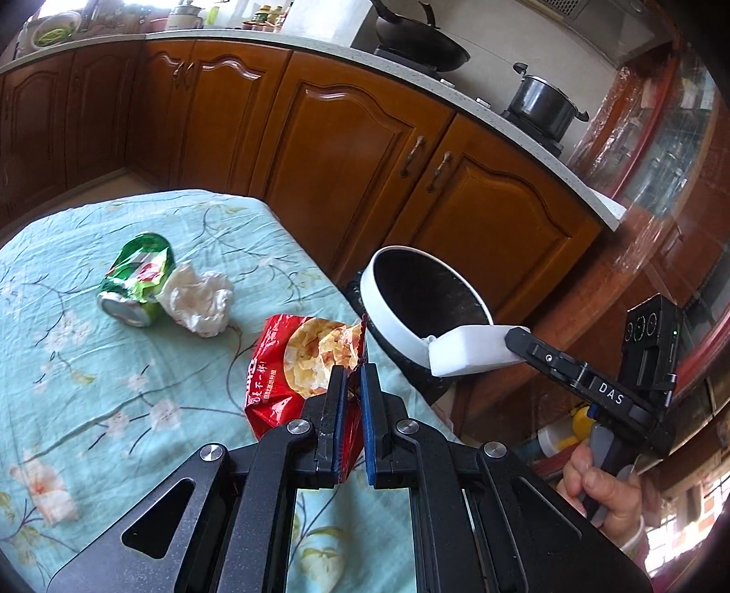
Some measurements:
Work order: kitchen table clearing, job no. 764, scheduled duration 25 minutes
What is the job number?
The job number is 764.
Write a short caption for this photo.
A gripper works above a floral tablecloth with litter on it, in a kitchen with wooden cabinets.
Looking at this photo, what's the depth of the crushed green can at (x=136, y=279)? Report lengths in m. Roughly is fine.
0.19 meters.
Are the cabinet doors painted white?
No, they're brown wood.
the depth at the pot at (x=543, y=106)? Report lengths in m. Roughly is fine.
0.57 meters.
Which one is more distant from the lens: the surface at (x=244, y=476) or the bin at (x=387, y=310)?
The bin at (x=387, y=310).
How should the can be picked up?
Grip it gently, avoiding any sharp edges.
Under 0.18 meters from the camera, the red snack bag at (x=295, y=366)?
Yep.
